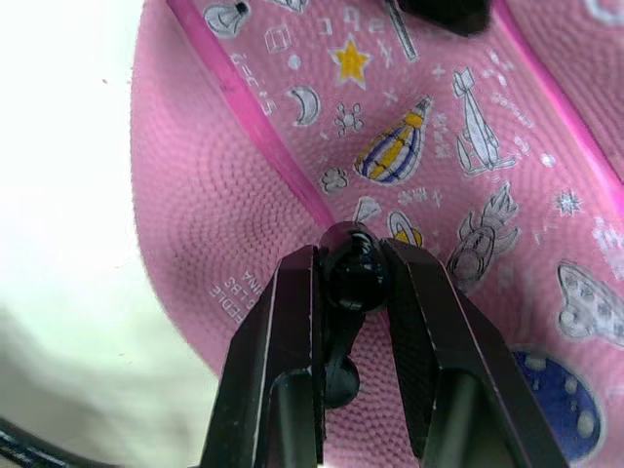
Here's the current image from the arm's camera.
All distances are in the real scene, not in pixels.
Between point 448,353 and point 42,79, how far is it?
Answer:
16.4 cm.
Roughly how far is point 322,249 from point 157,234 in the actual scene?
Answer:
4.3 cm.
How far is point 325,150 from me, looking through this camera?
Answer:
9.9 cm.
